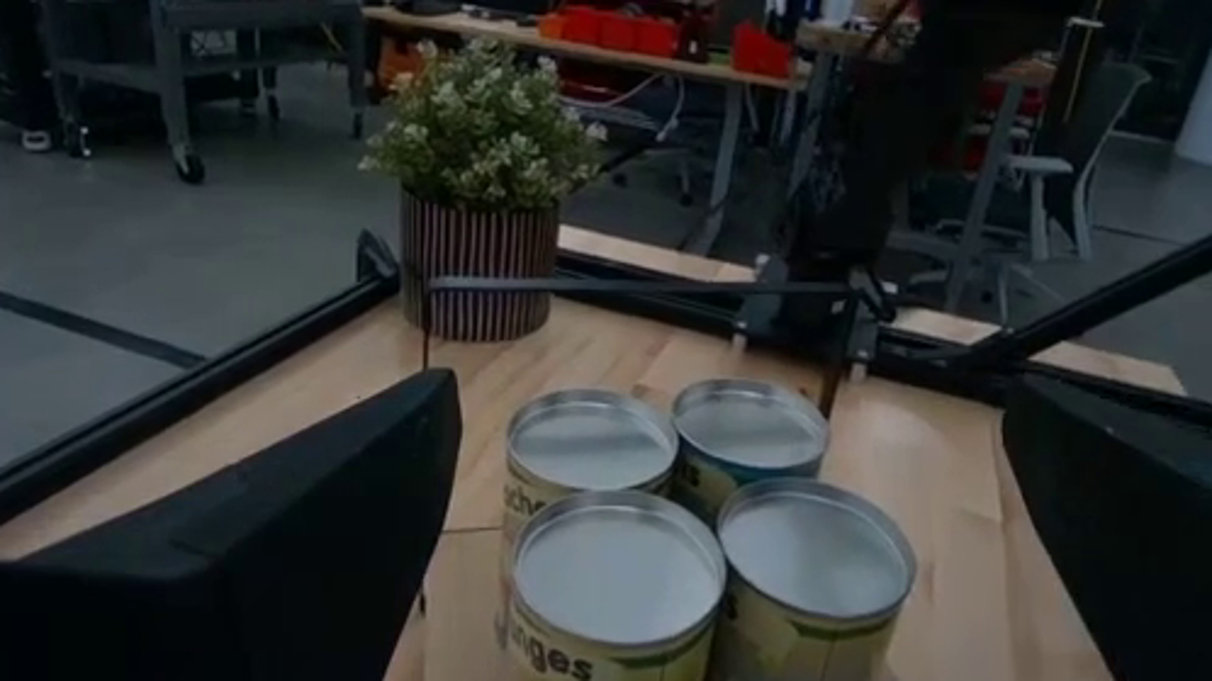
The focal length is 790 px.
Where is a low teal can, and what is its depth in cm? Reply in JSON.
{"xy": [750, 426], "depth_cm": 33.9}
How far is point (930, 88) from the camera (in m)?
0.50
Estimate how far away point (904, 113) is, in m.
0.53
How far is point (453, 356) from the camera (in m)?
0.64
